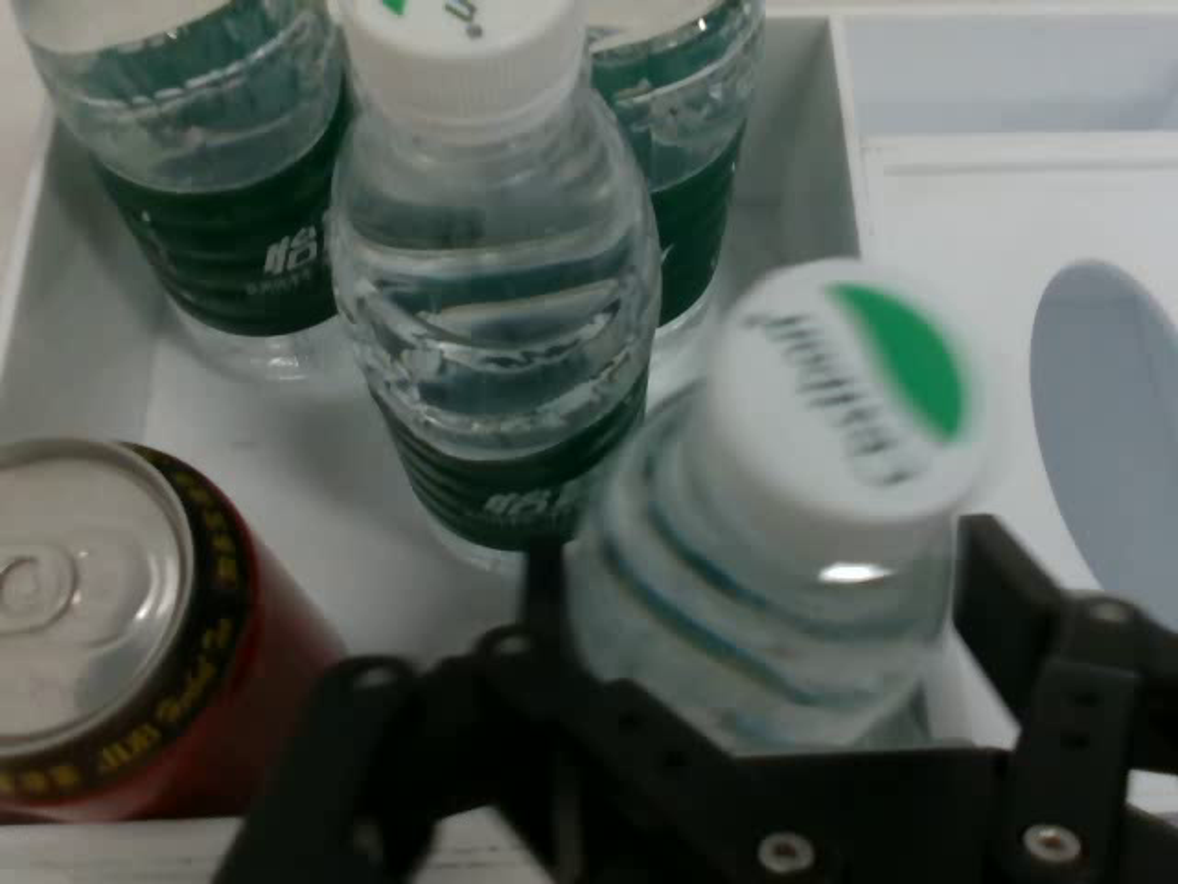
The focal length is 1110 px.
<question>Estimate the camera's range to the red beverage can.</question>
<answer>About 0.178 m.</answer>
